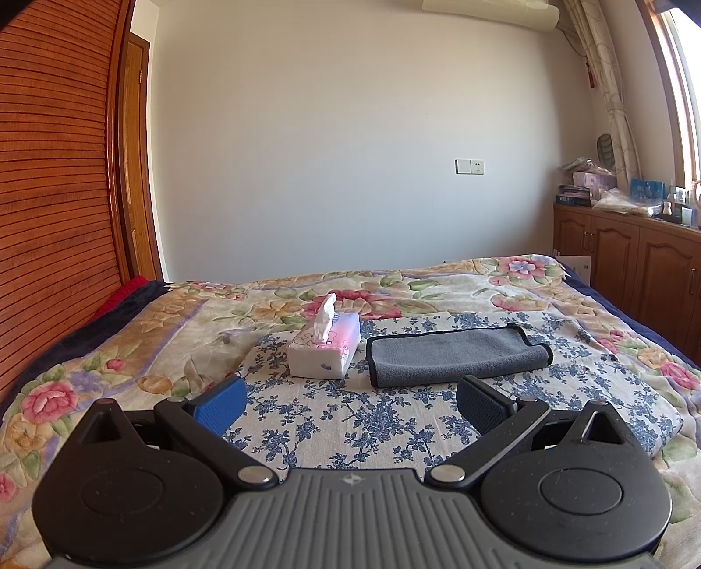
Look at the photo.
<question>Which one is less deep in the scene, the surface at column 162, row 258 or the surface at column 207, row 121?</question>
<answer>the surface at column 207, row 121</answer>
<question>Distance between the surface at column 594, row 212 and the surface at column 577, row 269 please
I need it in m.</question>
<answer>roughly 0.32 m</answer>
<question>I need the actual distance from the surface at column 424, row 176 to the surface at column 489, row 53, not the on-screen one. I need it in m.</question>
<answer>roughly 0.94 m</answer>
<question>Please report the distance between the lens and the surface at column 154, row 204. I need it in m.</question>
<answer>roughly 1.65 m</answer>
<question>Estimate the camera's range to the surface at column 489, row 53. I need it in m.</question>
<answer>roughly 1.38 m</answer>
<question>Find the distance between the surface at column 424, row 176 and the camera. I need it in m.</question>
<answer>roughly 1.65 m</answer>
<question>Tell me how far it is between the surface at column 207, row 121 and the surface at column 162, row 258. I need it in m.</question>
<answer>roughly 0.87 m</answer>
